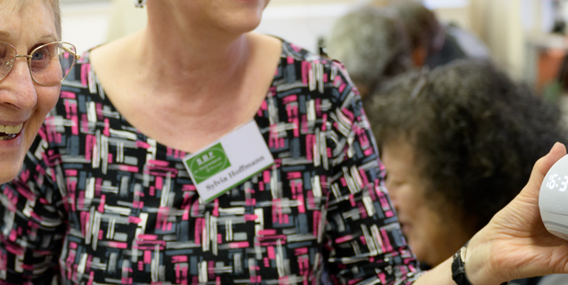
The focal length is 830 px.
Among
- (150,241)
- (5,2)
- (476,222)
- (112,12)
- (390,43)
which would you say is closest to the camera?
(5,2)

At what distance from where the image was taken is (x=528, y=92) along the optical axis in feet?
5.98

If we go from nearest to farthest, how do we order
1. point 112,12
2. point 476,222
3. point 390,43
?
point 476,222, point 112,12, point 390,43

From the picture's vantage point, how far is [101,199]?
1.33 meters

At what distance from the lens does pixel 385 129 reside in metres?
1.79

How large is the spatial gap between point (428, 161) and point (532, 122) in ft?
0.75

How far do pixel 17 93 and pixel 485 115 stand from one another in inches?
39.7

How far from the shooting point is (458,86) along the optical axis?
1.73 m

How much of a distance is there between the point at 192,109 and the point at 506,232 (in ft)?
1.81

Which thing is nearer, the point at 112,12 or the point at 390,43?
the point at 112,12

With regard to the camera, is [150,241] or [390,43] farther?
[390,43]

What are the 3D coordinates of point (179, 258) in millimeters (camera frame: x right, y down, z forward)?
(-165, 182, 1308)

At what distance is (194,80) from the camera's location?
1.40 meters

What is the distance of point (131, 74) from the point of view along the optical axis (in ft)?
4.63

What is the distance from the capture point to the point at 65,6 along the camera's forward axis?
5.06 m

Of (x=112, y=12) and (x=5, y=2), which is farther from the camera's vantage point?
(x=112, y=12)

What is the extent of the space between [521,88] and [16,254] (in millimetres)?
1103

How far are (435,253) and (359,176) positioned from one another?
0.42 m

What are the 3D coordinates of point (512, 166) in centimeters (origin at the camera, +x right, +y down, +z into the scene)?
(44, 5, 164)

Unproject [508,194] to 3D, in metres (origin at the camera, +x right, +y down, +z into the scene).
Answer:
(0.43, 0.10, 1.64)

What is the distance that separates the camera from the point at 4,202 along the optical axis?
1.36 m

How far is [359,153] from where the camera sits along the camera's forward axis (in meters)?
1.37

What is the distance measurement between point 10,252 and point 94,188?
0.19 m
